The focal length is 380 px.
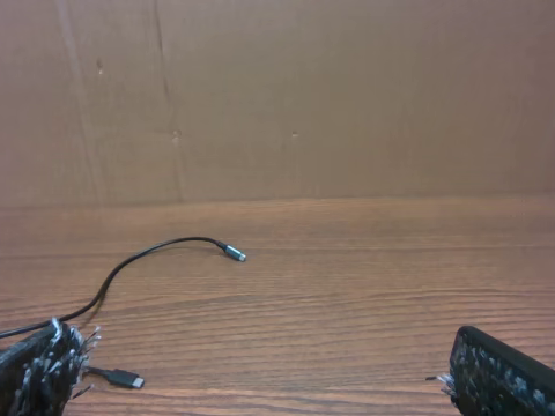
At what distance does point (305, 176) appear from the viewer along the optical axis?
0.620 m

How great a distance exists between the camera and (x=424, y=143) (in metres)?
0.595

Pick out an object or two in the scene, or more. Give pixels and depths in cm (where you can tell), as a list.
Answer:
- long cord (121,266)
- brown cardboard wall (274,94): 56.4 cm

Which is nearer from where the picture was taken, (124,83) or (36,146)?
(124,83)

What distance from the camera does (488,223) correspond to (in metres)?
0.530

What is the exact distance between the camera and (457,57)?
539 mm

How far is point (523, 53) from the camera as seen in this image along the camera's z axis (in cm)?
53.6

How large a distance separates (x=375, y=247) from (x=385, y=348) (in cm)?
17.0

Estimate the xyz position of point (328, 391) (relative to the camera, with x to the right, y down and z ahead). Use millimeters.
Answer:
(41, 145, 298)

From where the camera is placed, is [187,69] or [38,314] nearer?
[38,314]

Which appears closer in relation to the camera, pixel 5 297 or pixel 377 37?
pixel 5 297

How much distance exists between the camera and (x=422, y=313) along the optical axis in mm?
372

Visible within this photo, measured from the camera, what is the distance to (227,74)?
1.811ft

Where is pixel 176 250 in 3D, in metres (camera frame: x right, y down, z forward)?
(-0.136, 0.057, 0.501)

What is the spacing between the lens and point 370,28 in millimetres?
525

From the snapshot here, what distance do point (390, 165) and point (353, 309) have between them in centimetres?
30.4

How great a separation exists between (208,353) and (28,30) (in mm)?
522

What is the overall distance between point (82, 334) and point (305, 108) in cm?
41.9
